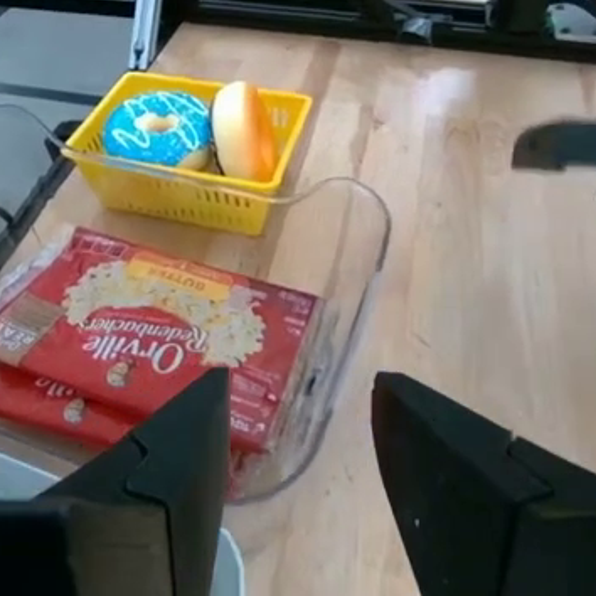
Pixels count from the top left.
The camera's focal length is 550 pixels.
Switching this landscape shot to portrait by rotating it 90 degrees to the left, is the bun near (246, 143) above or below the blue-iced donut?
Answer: above
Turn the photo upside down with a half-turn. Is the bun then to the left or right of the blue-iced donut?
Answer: left
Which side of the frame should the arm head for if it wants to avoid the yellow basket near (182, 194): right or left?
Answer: right
